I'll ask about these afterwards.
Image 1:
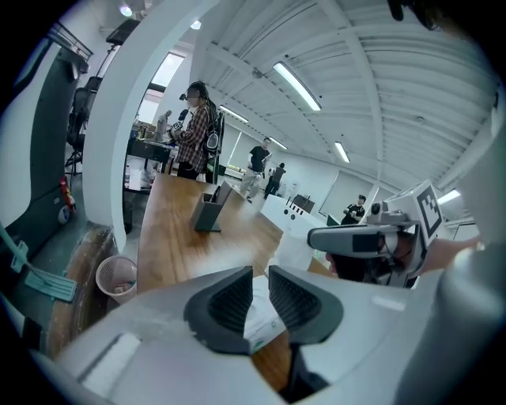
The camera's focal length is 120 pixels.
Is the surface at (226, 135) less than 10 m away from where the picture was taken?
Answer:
Yes.
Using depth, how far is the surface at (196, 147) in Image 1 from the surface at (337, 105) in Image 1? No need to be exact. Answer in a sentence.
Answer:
I'd say 2.6 m.
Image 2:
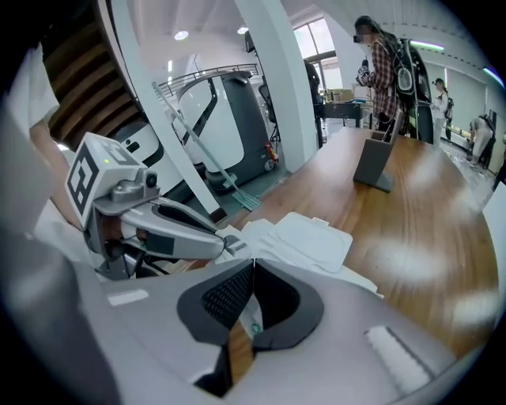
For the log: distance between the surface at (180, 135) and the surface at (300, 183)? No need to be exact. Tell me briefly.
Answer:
About 1.9 m.
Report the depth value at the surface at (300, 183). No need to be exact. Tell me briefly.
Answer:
Roughly 0.3 m from the viewpoint.
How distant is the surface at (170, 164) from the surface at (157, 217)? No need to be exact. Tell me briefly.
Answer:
Looks like 1.3 m.
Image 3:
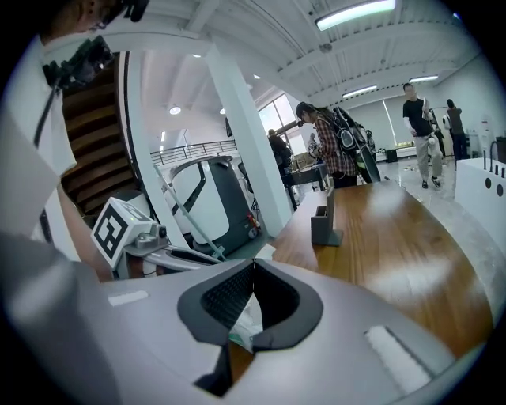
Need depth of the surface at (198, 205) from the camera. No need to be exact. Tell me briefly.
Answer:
Estimated at 1.1 m.
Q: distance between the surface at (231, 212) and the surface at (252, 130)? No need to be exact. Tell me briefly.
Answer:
roughly 0.8 m
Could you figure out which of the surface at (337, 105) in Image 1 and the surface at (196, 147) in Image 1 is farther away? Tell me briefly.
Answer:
The surface at (337, 105) in Image 1, by depth.
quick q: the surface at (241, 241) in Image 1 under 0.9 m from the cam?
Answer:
Yes.
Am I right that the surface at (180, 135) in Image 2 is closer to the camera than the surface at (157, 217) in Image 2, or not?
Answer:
No.
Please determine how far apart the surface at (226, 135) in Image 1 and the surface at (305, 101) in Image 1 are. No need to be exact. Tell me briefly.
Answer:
Just about 3.6 m.
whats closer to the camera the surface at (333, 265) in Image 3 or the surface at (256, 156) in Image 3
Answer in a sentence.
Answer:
It looks like the surface at (333, 265) in Image 3 is nearer.
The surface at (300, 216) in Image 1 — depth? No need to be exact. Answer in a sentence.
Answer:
The surface at (300, 216) in Image 1 sits about 2.1 m away.
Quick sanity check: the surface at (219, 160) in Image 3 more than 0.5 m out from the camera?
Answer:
Yes.
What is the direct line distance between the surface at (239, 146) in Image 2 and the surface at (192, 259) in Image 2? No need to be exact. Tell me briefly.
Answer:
About 1.0 m apart.
